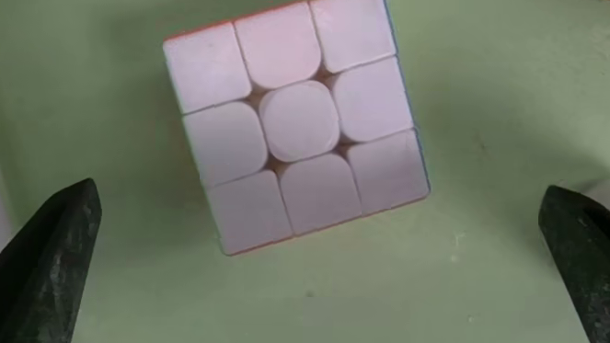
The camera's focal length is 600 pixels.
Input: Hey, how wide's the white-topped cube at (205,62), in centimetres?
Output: 1.8cm
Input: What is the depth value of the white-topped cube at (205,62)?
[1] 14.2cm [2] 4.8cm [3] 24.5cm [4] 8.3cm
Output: 1
